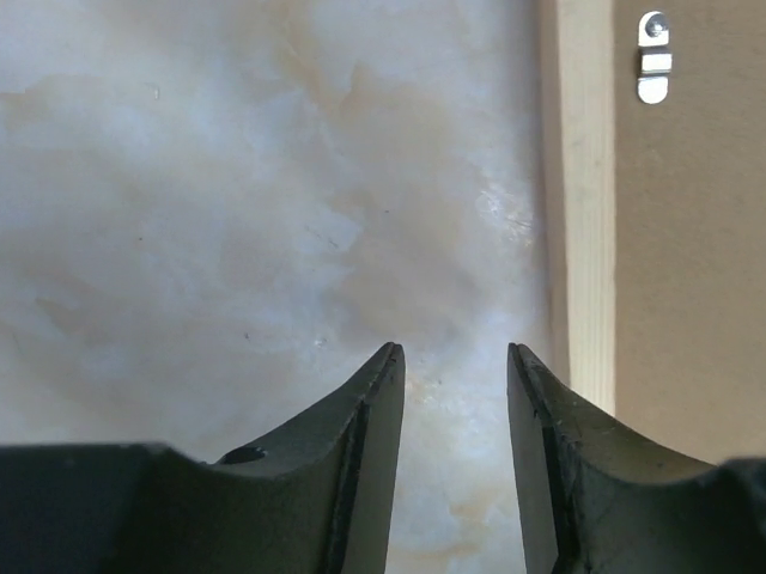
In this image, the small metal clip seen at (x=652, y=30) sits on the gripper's right.
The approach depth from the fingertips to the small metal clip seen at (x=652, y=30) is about 7 centimeters.
